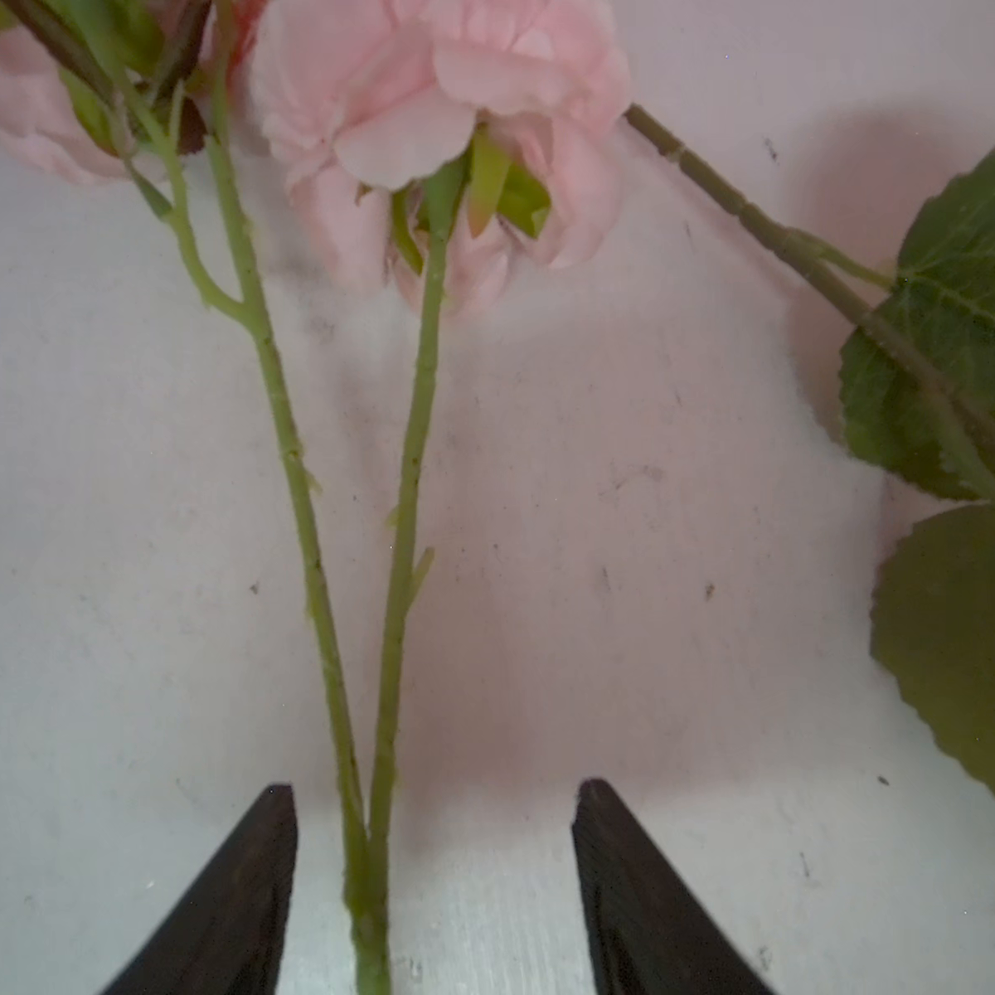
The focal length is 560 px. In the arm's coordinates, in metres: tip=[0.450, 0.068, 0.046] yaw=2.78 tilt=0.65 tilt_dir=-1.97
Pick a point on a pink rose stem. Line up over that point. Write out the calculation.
Pink rose stem: at (369, 818)
Going straight down, the gripper lands at: (441, 762)
Gap right in the image ≈ -0.015 m
Gap up in the image ≈ -0.010 m
Image right, in the arm's axes = (cos(yaw), sin(yaw)) = (cos(2.78), sin(2.78)) = (-0.935, 0.354)
Image up, in the arm's axes = (-sin(yaw), cos(yaw)) = (-0.354, -0.935)
Move = gap right × image right + gap up × image up = -0.015 × (-0.935, 0.354) + (-0.010) × (-0.354, -0.935) = (0.018, 0.004) m
New position = tip + move = (0.450, 0.068) + (0.018, 0.004) = (0.468, 0.072) m
Distance to move = √(0.018² + 0.004²) = 0.018 m
Lined up to begin with (within 0.02 m)? 0.018 < 0.02, so yes
